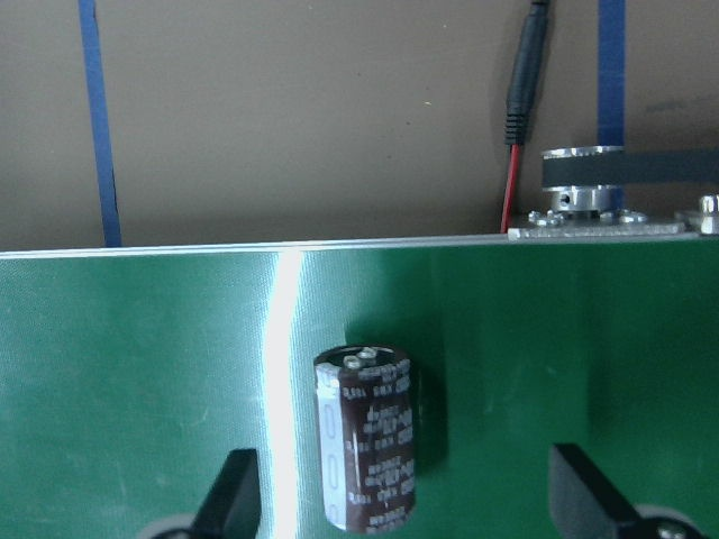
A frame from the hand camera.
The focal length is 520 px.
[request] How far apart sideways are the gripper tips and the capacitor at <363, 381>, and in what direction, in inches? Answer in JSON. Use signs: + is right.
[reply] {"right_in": -0.5}
